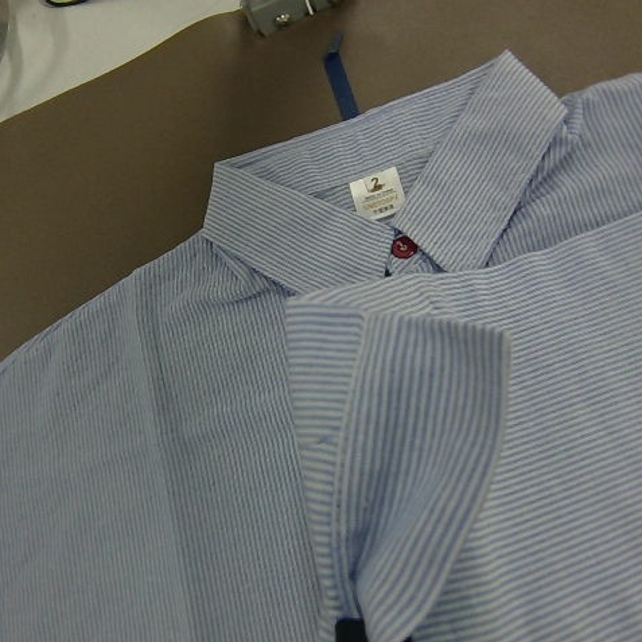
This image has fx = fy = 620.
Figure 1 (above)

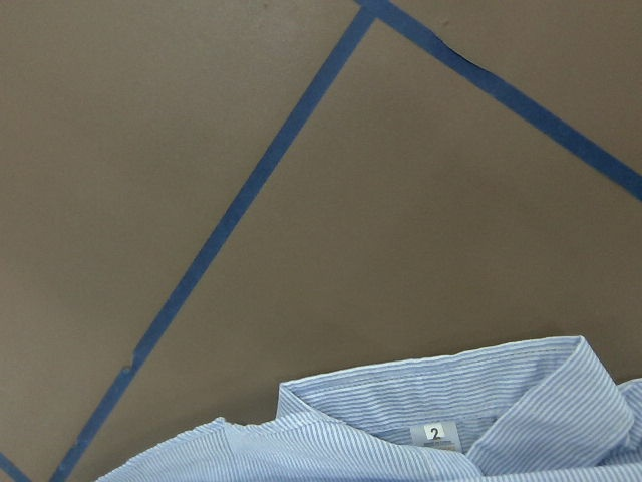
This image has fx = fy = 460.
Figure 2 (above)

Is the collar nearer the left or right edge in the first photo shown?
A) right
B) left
A)
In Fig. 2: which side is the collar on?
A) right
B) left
A)
